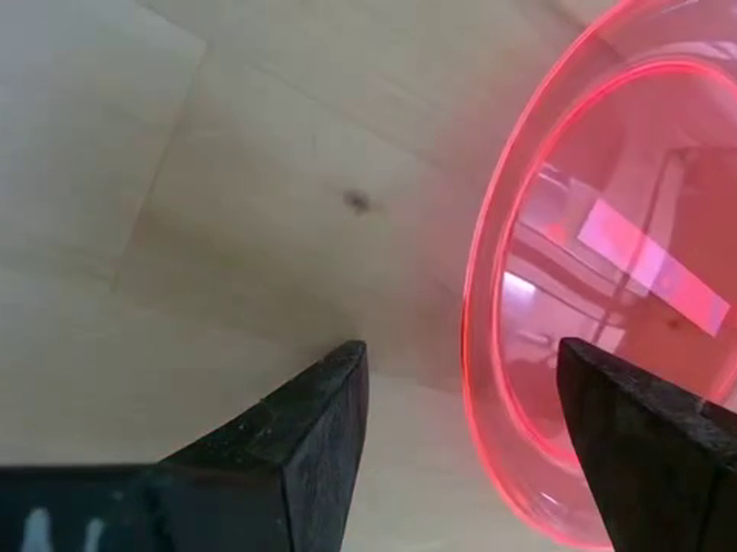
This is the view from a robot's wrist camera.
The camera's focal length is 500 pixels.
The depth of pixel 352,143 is ten centimetres.
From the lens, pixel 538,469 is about thirteen centimetres away.
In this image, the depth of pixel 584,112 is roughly eleven centimetres.
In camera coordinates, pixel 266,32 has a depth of nine centimetres.
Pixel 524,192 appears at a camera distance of eleven centimetres.
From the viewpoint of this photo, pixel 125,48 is eight centimetres away.
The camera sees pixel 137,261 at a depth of nine centimetres.
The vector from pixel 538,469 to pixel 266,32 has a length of twelve centimetres.
